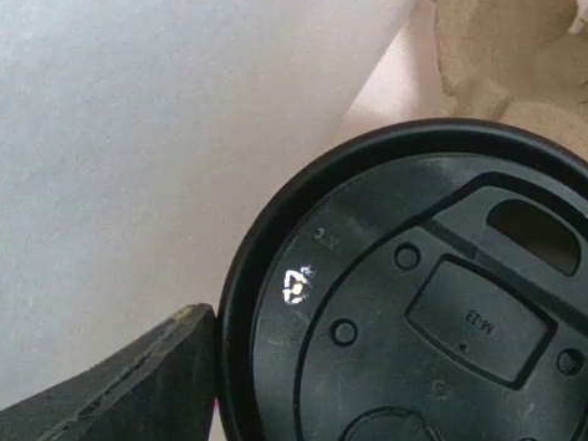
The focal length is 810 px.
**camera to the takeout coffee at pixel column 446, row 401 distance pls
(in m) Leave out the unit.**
0.136

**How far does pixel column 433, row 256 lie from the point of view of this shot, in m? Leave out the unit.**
0.135

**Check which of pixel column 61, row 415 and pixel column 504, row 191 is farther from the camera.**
pixel column 504, row 191

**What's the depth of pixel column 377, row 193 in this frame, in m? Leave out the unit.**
0.135

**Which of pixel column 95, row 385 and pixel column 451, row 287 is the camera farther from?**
pixel column 451, row 287

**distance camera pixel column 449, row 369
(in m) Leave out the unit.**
0.136

